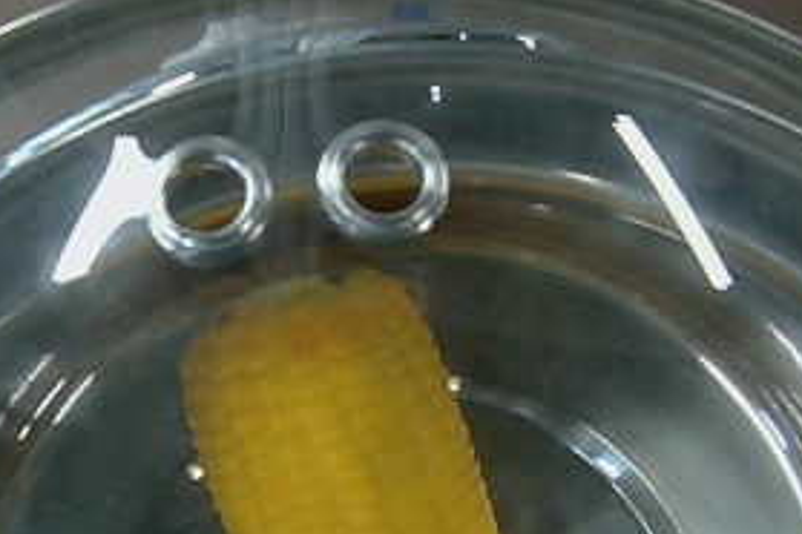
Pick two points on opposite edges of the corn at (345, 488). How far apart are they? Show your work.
Physical span ≈ 4.9 cm
Endpoints: (226, 527), (475, 446)
Apparent span = √((475 - 226)² + (527 - 446)²) = 262 px
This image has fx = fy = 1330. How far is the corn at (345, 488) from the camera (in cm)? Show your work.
Depth = focal length × physical span / apparent span = 1330 × 4.9 / 262 = 24.9 cm
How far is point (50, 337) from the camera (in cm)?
23.6
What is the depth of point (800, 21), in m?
0.324
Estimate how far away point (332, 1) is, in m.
0.196
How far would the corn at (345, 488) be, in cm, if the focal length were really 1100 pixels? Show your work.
Depth = focal length × physical span / apparent span = 1100 × 4.9 / 262 = 20.6 cm
